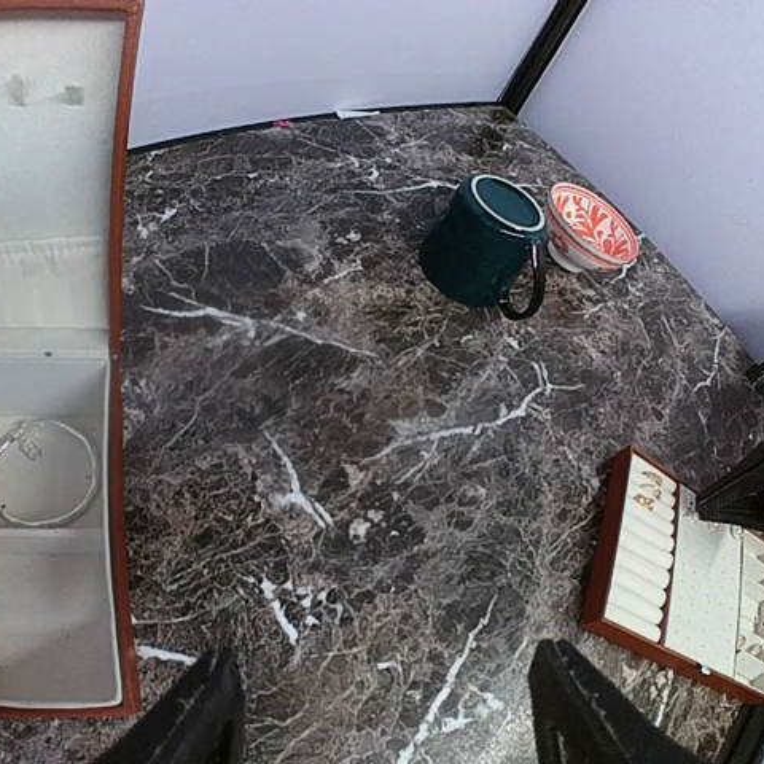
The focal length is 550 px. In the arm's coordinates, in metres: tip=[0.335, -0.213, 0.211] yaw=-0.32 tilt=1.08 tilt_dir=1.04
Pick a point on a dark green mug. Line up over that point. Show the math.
Dark green mug: pixel (494, 229)
Going straight down, the gripper lands at: (249, 702)
Offset right in the image ≈ 0.135 m
Offset up in the image ≈ 0.320 m
Image right, in the arm's axes = (cos(yaw), sin(yaw)) = (cos(-0.32), sin(-0.32)) = (0.949, -0.315)
Image up, in the arm's axes = (-sin(yaw), cos(yaw)) = (0.315, 0.949)
Move = offset right × image right + offset up × image up = 0.135 × (0.949, -0.315) + 0.320 × (0.315, 0.949) = (0.229, 0.261) m
Target = tip + move = (0.335, -0.213) + (0.229, 0.261) = (0.564, 0.048) m
Length of the move = √(0.229² + 0.261²) = 0.347 m
Already lined up (within 0.02 m)? 0.347 ≥ 0.02, so no
